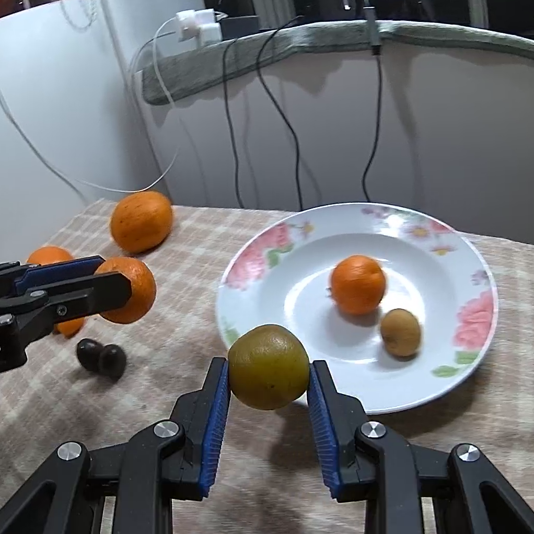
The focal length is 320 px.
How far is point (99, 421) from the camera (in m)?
0.182
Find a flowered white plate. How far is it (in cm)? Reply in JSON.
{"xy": [467, 334], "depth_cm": 15.0}
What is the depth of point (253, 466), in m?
0.149
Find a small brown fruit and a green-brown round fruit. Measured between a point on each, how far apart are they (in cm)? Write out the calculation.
Small brown fruit: pixel (400, 332), depth ≈ 16.3 cm
Green-brown round fruit: pixel (268, 366), depth ≈ 11.0 cm
Gap in the image plane ≈ 7.2 cm
Depth gap = 16.3 − 11.0 = 5.3 cm
Total distance = √(gap in the image plane² + depth gap²) = √(7.2² + 5.3²) = 8.9 cm
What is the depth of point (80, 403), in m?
0.195
